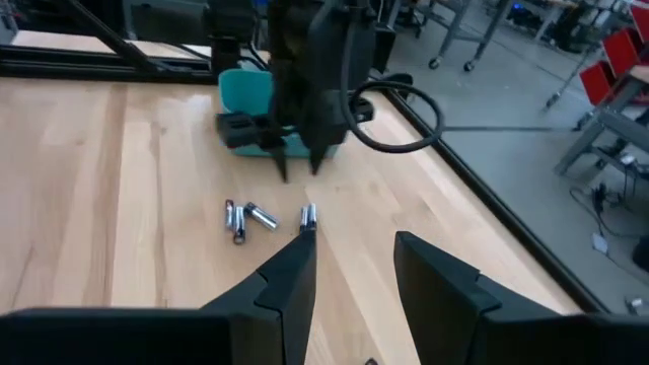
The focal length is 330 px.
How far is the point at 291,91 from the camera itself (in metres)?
0.331

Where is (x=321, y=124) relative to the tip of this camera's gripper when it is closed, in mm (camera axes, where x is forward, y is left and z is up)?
(199, 16, 75)

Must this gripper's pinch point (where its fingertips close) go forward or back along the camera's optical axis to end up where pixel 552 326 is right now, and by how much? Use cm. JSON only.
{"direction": "back", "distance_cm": 6.7}

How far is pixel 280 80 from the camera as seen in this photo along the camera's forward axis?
33.0cm

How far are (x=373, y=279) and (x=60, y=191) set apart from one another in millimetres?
380

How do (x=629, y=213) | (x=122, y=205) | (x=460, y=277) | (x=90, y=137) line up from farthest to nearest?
(x=629, y=213)
(x=90, y=137)
(x=122, y=205)
(x=460, y=277)

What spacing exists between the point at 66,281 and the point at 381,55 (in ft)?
8.499

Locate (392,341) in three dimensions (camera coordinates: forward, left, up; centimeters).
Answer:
(33.8, -6.8, -16.2)

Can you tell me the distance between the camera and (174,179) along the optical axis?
1.421 ft

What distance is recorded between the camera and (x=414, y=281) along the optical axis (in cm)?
8.7

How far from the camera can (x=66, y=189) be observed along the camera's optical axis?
1.253 ft

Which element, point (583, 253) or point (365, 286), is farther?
point (583, 253)

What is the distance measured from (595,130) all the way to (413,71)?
5.613ft

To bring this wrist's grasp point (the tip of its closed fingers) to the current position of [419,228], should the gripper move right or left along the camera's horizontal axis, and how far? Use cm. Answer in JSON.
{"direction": "right", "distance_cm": 12.2}

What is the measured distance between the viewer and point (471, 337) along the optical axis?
0.200ft

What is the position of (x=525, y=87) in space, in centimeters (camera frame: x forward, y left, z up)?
(396.3, -241.4, 118.1)

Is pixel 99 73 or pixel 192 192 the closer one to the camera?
pixel 192 192

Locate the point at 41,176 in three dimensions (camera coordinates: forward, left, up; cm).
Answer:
(38.5, 34.0, 0.9)

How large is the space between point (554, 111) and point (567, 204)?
6.038 feet

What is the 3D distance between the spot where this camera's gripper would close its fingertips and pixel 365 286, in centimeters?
29.0

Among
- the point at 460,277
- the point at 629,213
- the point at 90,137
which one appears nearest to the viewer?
the point at 460,277

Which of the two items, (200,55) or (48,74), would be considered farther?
(200,55)

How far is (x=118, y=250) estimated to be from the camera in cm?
34.0

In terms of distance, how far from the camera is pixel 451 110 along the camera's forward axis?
2.959 m

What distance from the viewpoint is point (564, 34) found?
5.031 meters

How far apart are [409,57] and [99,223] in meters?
3.925

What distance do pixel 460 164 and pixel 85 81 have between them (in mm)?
669
